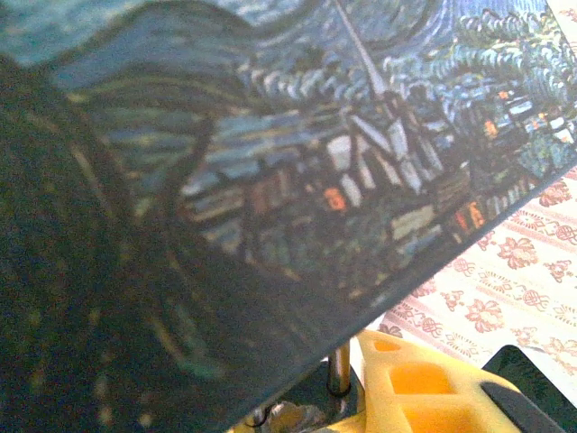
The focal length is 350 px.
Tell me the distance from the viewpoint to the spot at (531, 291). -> ~65.8 cm
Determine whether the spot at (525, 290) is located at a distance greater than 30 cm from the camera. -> Yes
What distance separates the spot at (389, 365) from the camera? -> ~7.0 cm
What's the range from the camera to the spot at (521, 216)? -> ~70.8 cm
